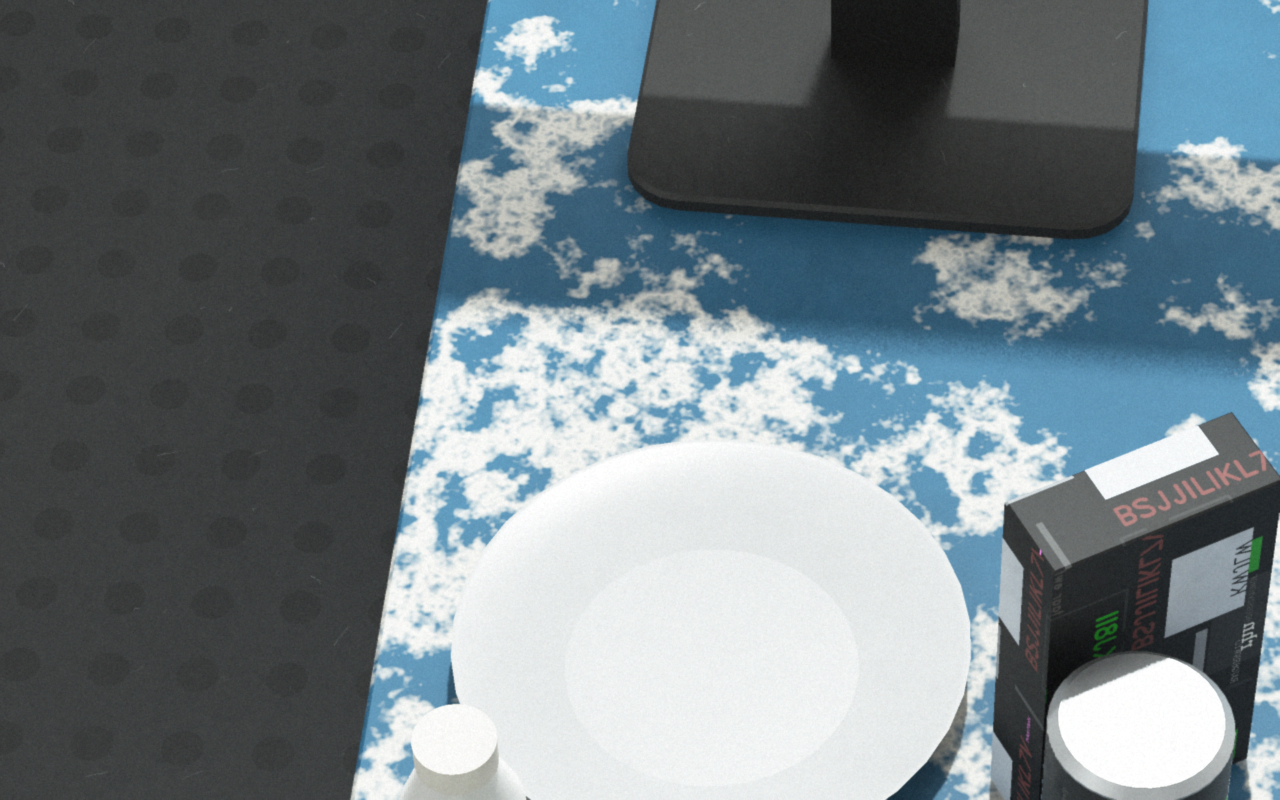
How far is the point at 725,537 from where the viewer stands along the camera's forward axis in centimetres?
163.7

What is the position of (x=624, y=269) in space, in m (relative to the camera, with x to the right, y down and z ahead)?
(-0.007, -0.056, 1.742)

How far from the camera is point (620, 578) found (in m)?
1.628

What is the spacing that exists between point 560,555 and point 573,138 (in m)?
0.243

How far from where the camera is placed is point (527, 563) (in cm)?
162.1

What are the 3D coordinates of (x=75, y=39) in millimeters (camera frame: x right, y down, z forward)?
(-382, -244, 2756)

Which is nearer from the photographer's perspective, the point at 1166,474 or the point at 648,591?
the point at 1166,474

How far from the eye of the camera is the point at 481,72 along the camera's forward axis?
1.822 metres

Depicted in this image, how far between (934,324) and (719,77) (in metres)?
0.166

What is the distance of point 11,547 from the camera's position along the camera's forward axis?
247.3cm

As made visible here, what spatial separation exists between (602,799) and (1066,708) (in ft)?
0.671

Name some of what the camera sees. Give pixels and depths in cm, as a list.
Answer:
- plate (713, 631): 160.9 cm

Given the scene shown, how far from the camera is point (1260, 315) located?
1712 mm

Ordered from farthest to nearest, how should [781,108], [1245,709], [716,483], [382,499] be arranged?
[382,499] > [781,108] > [716,483] > [1245,709]

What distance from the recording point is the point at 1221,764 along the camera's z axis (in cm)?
142.0

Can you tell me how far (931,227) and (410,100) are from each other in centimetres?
100.7

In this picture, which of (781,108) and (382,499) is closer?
(781,108)

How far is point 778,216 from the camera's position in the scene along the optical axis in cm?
175.5
